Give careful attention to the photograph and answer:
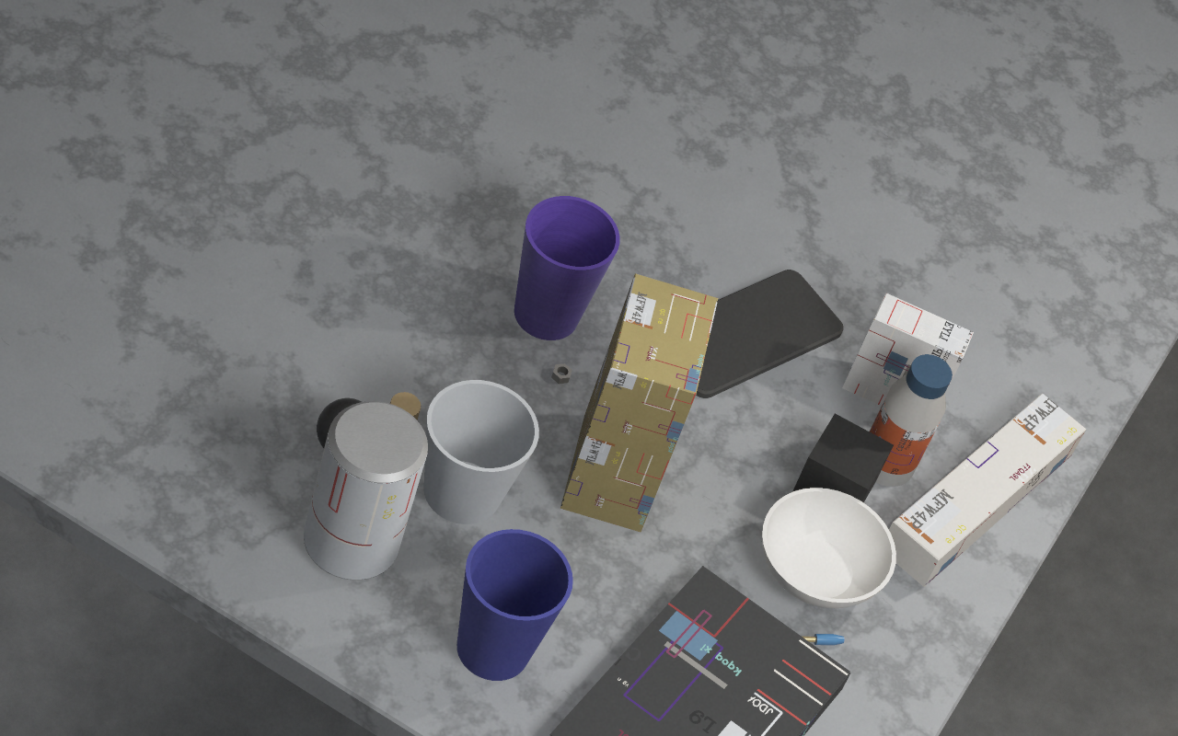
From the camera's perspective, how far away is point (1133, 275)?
238.3 centimetres

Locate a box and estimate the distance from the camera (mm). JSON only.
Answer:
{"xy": [984, 488], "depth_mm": 2170}

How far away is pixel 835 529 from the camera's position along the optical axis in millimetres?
2150

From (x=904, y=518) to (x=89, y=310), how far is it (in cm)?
59.5

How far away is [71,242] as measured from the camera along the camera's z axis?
2174 millimetres

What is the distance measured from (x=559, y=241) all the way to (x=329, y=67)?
26.1 centimetres

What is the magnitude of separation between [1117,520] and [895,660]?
46.48 inches

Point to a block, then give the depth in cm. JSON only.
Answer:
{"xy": [845, 460], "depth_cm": 214.2}

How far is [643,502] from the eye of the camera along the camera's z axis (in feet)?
6.882

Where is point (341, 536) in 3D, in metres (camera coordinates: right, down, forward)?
(-0.164, 0.112, 2.007)

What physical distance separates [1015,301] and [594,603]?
0.469 m

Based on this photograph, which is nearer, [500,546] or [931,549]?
[500,546]

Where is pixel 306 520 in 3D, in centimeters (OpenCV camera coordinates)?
(-19.1, 10.3, 204.6)

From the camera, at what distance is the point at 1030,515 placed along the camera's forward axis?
221.0 cm

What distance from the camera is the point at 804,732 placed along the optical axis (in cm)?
204.2

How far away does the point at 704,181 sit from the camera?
92.35 inches

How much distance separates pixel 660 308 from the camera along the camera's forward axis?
2038 millimetres

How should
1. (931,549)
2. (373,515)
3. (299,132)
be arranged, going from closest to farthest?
(373,515)
(931,549)
(299,132)

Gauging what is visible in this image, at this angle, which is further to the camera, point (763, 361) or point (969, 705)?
point (969, 705)
